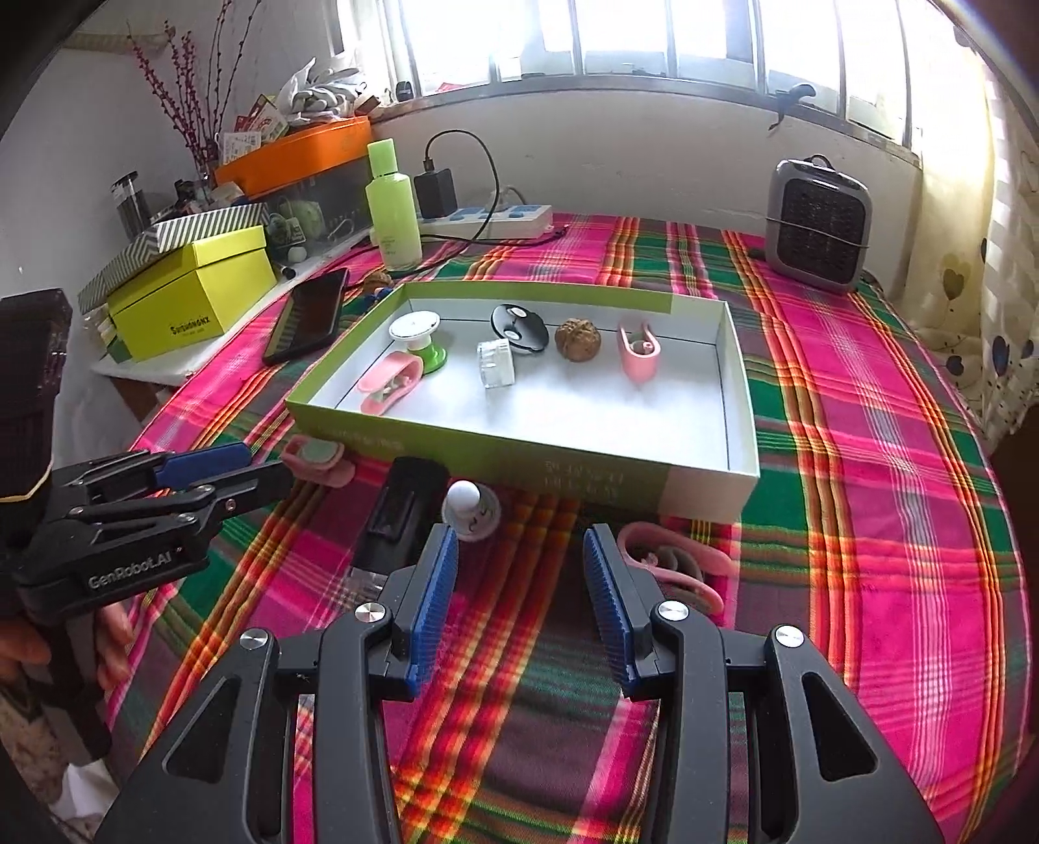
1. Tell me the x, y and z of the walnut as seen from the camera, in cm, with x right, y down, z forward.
(3.6, -5.8, 23.3)
